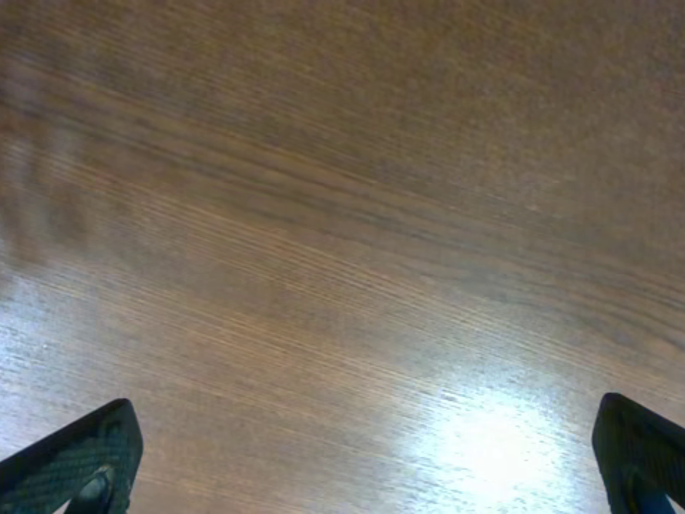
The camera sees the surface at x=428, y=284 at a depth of 9 inches.
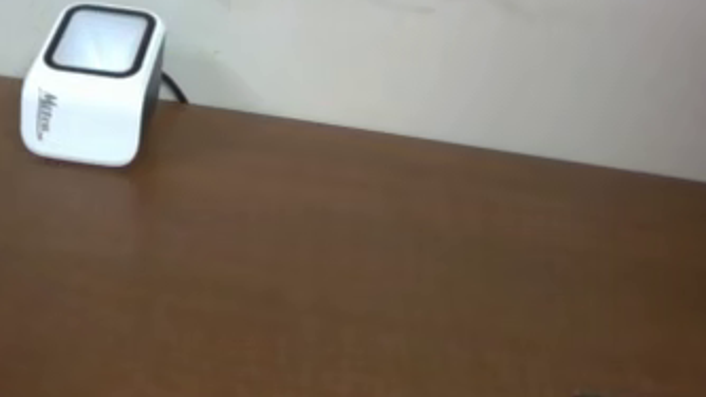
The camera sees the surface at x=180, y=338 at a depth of 14 inches.
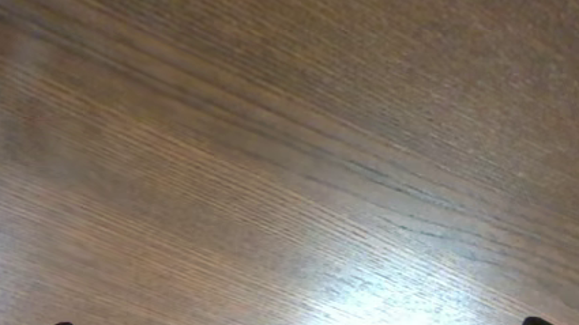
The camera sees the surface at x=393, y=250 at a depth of 8 inches.
